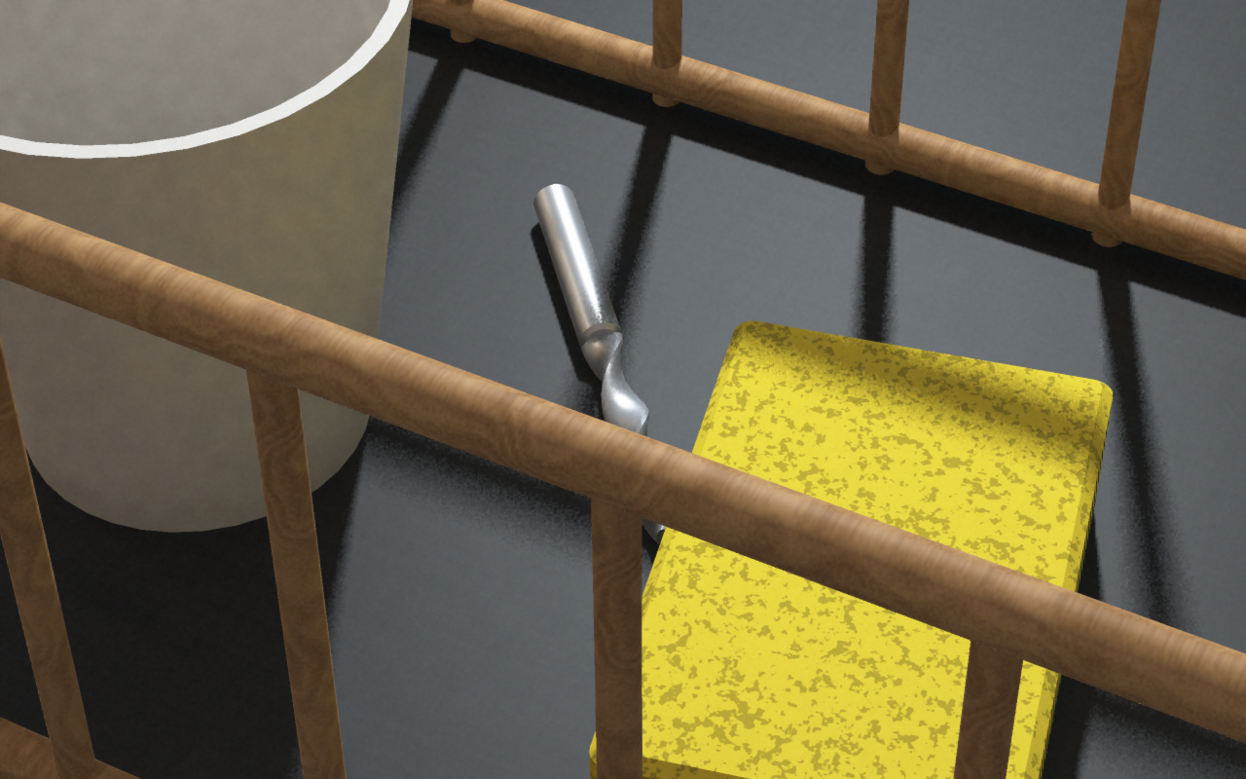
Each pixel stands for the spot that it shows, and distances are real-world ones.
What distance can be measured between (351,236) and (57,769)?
3.85 inches

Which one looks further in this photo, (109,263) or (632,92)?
(632,92)

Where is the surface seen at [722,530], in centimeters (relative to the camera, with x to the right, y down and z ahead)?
(1.1, 1.6, 31.3)

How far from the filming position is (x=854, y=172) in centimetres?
55.5

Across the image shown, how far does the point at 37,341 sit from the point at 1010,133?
21.5cm

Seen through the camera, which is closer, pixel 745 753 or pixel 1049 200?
pixel 745 753

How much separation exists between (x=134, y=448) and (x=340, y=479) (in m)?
0.043

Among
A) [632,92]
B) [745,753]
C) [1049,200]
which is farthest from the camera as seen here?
[632,92]

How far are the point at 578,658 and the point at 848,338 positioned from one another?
0.238 ft

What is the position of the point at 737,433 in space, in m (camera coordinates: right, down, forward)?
(0.019, 0.007, 0.458)

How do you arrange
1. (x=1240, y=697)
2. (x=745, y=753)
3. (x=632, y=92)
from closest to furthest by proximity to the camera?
(x=1240, y=697) < (x=745, y=753) < (x=632, y=92)

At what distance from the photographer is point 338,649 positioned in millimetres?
465

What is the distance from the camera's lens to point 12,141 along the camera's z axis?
16.16 inches

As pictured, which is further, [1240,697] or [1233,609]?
[1233,609]

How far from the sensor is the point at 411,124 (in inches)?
22.32

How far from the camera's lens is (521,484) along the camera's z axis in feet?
1.615

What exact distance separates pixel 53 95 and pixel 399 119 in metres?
0.074

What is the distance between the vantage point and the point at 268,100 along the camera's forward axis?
1.635 ft

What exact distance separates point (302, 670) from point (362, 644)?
8.8cm

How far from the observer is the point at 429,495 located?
491 mm

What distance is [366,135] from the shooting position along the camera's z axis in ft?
1.433

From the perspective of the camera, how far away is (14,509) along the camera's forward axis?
388 millimetres

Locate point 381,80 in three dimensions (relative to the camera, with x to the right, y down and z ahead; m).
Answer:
(-0.038, -0.049, 0.432)
